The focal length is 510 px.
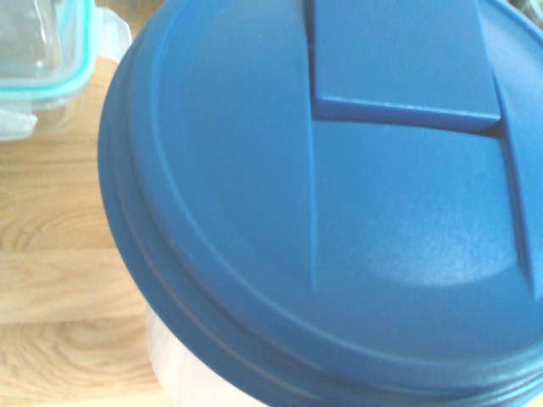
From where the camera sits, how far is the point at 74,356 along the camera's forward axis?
12.74 inches

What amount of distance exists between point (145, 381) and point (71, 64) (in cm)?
21.7

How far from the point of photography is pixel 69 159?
38.8 centimetres

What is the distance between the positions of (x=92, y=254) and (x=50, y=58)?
0.446 feet

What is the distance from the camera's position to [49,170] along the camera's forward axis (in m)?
0.381

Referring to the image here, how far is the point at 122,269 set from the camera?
35.7cm

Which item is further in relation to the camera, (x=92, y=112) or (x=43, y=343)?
(x=92, y=112)

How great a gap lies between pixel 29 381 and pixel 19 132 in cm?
17.3

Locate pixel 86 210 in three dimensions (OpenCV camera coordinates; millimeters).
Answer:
(-134, 9, 372)

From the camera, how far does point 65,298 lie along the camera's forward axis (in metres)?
0.339

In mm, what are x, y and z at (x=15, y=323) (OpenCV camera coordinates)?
(-161, 78, 325)

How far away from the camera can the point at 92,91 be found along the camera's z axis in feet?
1.384

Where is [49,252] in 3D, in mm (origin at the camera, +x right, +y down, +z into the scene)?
(-151, 36, 352)

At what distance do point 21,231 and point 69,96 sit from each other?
0.098 metres

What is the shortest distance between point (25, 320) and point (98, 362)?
0.054m

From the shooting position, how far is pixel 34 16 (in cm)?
34.1

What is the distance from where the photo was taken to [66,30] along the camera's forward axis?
1.176 feet

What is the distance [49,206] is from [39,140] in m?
0.057

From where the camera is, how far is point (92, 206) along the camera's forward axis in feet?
1.229
